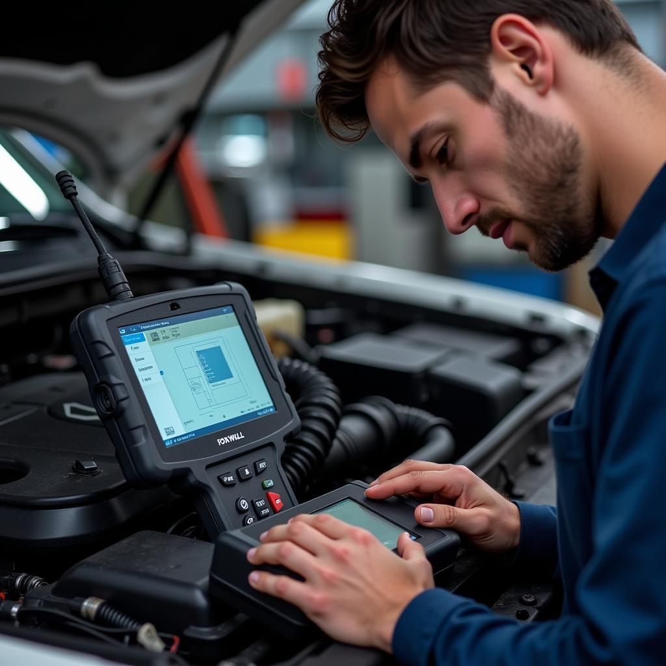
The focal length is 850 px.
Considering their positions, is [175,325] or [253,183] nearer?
[175,325]

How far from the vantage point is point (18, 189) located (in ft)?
7.98

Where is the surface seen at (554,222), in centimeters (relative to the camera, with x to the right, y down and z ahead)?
(27, -14, 105)

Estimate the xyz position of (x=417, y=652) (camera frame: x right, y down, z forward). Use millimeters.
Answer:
(88, 334, 888)

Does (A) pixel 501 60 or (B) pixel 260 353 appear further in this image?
(B) pixel 260 353

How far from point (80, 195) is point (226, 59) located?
30.6 inches

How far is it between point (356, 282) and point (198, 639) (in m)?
1.77

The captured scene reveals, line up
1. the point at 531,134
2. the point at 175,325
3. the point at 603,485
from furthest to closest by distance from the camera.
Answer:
1. the point at 175,325
2. the point at 531,134
3. the point at 603,485

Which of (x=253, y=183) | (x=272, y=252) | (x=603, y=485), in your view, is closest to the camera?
(x=603, y=485)

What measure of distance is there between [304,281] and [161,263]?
1.84 feet

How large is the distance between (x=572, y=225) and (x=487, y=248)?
5.60 meters

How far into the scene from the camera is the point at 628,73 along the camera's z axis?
1.03 m

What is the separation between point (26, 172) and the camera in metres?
2.51

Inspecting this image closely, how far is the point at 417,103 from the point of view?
3.45ft

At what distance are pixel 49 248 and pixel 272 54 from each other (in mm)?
10962

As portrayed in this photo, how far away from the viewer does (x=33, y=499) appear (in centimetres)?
114

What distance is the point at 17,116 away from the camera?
229 cm

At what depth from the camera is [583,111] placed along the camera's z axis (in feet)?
3.29

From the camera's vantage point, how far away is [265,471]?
1199 millimetres

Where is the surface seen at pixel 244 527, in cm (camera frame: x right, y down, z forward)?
(-11, 24, 104)

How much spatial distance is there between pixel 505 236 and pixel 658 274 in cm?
31

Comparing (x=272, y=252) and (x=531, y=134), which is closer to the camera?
(x=531, y=134)

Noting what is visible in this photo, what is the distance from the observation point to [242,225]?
6.77 m
